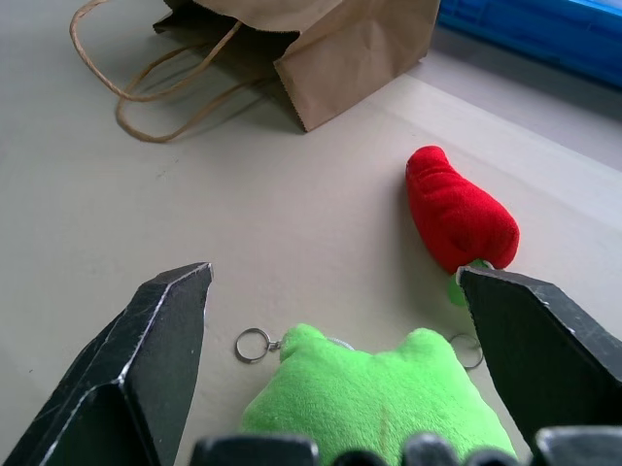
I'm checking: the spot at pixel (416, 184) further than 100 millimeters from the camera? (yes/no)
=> Yes
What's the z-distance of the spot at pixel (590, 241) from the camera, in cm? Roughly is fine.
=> About 23 centimeters
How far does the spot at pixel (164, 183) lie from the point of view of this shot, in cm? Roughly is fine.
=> About 26 centimeters
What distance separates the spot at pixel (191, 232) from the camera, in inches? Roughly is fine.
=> About 9 inches
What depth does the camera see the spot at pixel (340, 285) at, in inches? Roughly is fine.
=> About 8 inches
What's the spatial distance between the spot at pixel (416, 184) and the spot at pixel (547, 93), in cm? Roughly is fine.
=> About 18 centimeters
